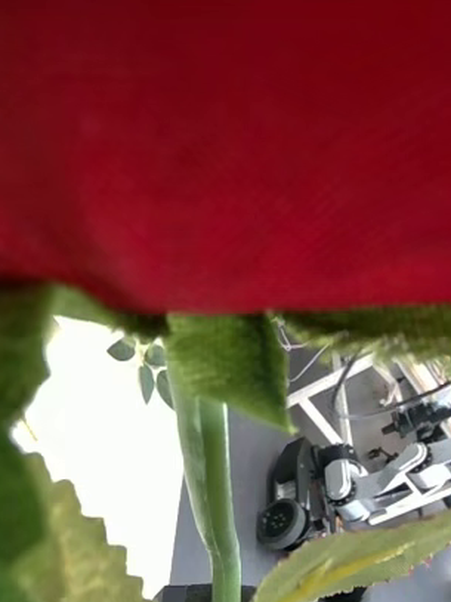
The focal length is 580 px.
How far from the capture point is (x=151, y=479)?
632mm

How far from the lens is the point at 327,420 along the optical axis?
10.499 ft

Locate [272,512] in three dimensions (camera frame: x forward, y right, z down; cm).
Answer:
(229.6, 18.9, 84.7)

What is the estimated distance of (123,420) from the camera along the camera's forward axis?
0.645 metres

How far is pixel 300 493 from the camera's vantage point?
233.7cm

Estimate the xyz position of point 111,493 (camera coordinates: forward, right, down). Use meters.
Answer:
(0.568, -0.112, 0.190)

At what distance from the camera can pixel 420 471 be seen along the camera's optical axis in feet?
7.367

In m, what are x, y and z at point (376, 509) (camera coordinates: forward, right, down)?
(2.385, 0.627, 0.870)

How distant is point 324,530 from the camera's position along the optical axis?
2.308 metres

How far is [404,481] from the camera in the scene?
228.9cm

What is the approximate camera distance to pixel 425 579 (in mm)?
3659

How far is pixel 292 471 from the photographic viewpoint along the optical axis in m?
2.496
